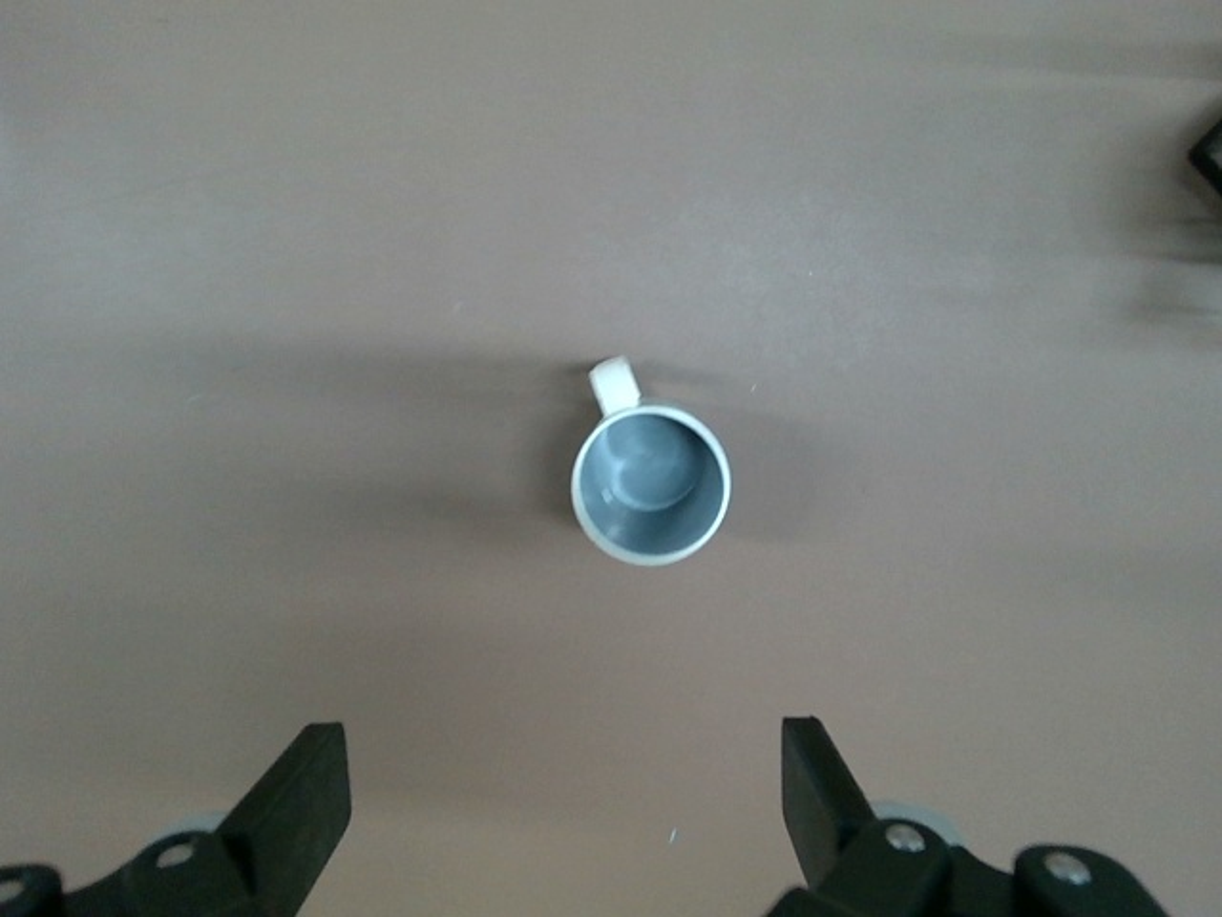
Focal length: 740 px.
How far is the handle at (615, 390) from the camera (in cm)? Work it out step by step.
True span ≈ 3.2 cm
Edge pixels: (605, 361), (623, 409)
Apparent span = √((623 − 605)² + (409 − 361)²) = 51 px
Depth = focal length × true span ÷ apparent span = 740 × 3.2 ÷ 51 = 46.4 cm
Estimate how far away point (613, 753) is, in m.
0.52
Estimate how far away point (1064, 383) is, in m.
0.46
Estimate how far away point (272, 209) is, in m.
0.46
